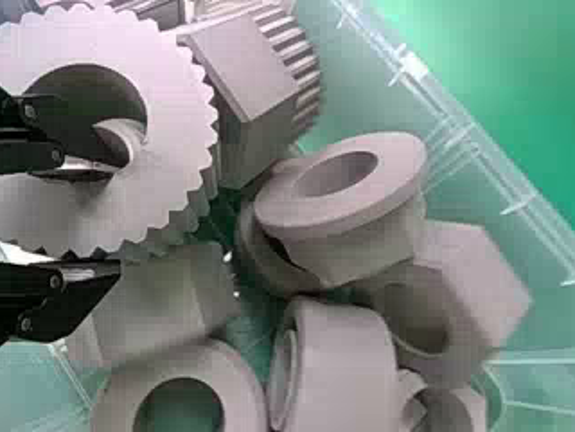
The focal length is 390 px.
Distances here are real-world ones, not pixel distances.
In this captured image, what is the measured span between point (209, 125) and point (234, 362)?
14.0cm

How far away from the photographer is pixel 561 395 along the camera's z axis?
0.24m

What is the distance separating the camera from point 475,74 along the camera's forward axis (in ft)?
1.47

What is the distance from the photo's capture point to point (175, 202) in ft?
0.47

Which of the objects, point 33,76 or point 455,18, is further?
point 455,18

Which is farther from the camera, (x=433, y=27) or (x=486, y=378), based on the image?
(x=433, y=27)

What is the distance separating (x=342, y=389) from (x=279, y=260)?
8.6cm

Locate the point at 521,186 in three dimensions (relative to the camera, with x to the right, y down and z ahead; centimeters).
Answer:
(12.2, -1.5, 20.3)

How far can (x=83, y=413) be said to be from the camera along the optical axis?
0.23 m

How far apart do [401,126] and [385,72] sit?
0.109 ft

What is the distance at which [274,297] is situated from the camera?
0.29m

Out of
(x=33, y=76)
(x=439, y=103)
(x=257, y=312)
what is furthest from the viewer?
(x=257, y=312)

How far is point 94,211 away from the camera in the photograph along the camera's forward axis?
0.454ft

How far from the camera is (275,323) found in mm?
286

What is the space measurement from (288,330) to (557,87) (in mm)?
451

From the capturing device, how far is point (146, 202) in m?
0.14

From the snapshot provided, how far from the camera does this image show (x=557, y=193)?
40.8cm

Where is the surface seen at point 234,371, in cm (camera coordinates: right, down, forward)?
(-3.0, 8.9, 21.9)

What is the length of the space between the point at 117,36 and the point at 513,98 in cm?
44.1

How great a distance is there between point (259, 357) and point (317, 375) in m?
0.10

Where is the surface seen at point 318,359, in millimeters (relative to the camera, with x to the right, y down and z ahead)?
(15, 70, 188)

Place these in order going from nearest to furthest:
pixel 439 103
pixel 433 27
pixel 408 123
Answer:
1. pixel 439 103
2. pixel 408 123
3. pixel 433 27

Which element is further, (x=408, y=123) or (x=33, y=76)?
(x=408, y=123)
